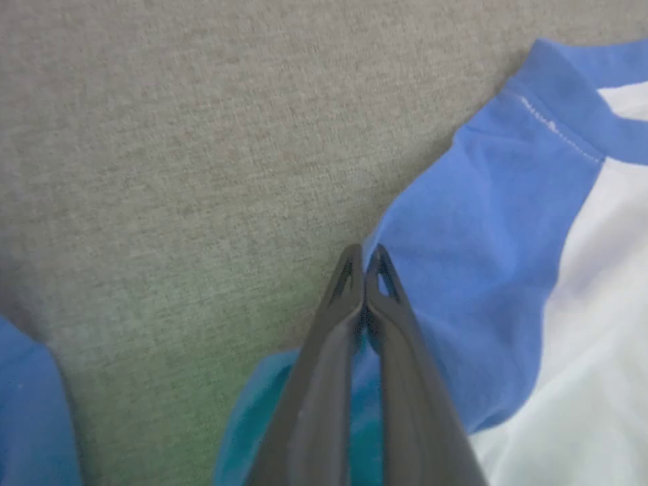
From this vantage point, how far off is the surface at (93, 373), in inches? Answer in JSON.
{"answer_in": 3.9}
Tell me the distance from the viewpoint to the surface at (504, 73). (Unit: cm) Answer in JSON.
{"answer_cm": 11.2}
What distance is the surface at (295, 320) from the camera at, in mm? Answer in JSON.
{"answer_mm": 103}
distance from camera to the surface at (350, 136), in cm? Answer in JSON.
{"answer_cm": 10.6}
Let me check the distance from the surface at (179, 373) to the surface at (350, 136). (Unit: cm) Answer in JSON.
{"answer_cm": 8.9}
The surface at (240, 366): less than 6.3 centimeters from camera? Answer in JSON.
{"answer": false}
